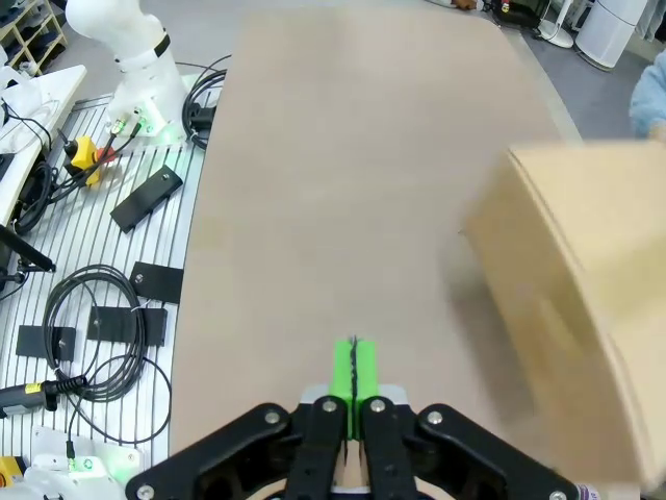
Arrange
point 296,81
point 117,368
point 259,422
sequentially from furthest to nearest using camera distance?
point 296,81 → point 117,368 → point 259,422

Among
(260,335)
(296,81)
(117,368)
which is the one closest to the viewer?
(260,335)

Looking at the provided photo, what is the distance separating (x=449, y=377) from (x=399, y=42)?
61.6 centimetres

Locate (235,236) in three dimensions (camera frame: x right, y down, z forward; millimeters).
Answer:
(-125, -28, 459)

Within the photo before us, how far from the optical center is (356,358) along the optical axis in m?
0.13

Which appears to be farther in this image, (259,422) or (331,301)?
(331,301)

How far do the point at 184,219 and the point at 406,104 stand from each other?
0.44m

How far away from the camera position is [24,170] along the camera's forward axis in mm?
621

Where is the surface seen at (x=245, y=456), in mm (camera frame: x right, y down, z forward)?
(-24, 52, 87)

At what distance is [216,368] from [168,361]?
19.7 cm

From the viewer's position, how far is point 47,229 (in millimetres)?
629

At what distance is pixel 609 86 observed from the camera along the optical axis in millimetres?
2084

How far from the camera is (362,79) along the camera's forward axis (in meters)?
0.59

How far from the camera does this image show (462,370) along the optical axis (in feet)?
1.29

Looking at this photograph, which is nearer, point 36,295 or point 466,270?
point 466,270

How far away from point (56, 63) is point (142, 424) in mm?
3145

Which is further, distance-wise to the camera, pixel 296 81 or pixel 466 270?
pixel 296 81

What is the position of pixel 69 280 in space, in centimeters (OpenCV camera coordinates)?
(-47.7, 3.8, 55.0)

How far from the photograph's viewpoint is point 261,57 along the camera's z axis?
0.61 m

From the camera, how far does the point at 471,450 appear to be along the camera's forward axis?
0.272 feet

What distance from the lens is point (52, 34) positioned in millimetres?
2084

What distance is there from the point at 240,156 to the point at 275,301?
226mm

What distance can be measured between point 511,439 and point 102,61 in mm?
2977
